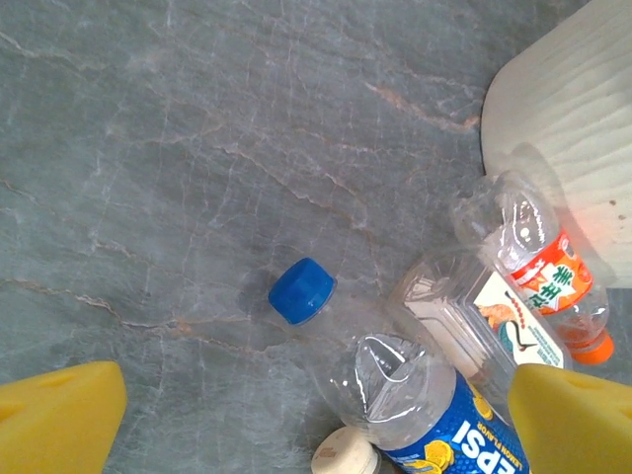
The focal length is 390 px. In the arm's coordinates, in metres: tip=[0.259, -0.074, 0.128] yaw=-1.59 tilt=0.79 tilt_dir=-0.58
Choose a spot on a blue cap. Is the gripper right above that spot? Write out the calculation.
Blue cap: pixel (303, 288)
Spot straight below the gripper: (210, 347)
Offset right in the picture ≈ 0.031 m
Offset up in the picture ≈ 0.028 m
Picture right, in the arm's axes = (cos(yaw), sin(yaw)) = (cos(-1.59), sin(-1.59)) = (-0.019, -1.000)
Picture up, in the arm's axes = (-sin(yaw), cos(yaw)) = (1.000, -0.019)
Move = offset right × picture right + offset up × picture up = 0.031 × (-0.019, -1.000) + 0.028 × (1.000, -0.019) = (0.027, -0.032) m
New position = tip + move = (0.259, -0.074) + (0.027, -0.032) = (0.286, -0.106) m
Length of the move = √(0.027² + (-0.032)²) = 0.042 m
Lined up (within 0.02 m)? 0.042 ≥ 0.02, so no
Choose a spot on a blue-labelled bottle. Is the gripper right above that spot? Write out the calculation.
Blue-labelled bottle: pixel (380, 370)
Spot straight below the gripper: (210, 347)
Offset right in the picture ≈ 0.067 m
Offset up in the picture ≈ -0.011 m
Picture right, in the arm's axes = (cos(yaw), sin(yaw)) = (cos(-1.59), sin(-1.59)) = (-0.019, -1.000)
Picture up, in the arm's axes = (-sin(yaw), cos(yaw)) = (1.000, -0.019)
Move = offset right × picture right + offset up × picture up = 0.067 × (-0.019, -1.000) + (-0.011) × (1.000, -0.019) = (-0.012, -0.067) m
New position = tip + move = (0.259, -0.074) + (-0.012, -0.067) = (0.247, -0.141) m
Length of the move = √((-0.012)² + (-0.067)²) = 0.068 m
Lined up (within 0.02 m)? 0.068 ≥ 0.02, so no
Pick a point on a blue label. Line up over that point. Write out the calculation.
Blue label: pixel (470, 441)
Spot straight below the gripper: (210, 347)
Offset right in the picture ≈ 0.113 m
Offset up in the picture ≈ -0.047 m
Picture right, in the arm's axes = (cos(yaw), sin(yaw)) = (cos(-1.59), sin(-1.59)) = (-0.019, -1.000)
Picture up, in the arm's axes = (-sin(yaw), cos(yaw)) = (1.000, -0.019)
Move = offset right × picture right + offset up × picture up = 0.113 × (-0.019, -1.000) + (-0.047) × (1.000, -0.019) = (-0.049, -0.112) m
New position = tip + move = (0.259, -0.074) + (-0.049, -0.112) = (0.210, -0.186) m
Length of the move = √((-0.049)² + (-0.112)²) = 0.122 m
Already lined up (within 0.02 m)? 0.122 ≥ 0.02, so no
